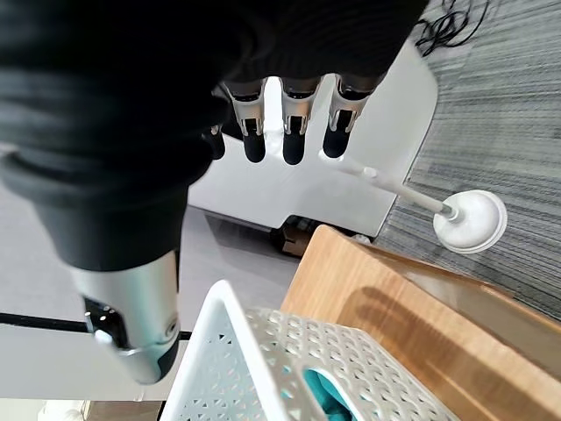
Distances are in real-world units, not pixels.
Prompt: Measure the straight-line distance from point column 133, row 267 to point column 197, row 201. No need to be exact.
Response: 18 inches

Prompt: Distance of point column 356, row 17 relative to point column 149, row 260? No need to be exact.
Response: 3 inches

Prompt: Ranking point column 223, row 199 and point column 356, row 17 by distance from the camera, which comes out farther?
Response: Point column 223, row 199

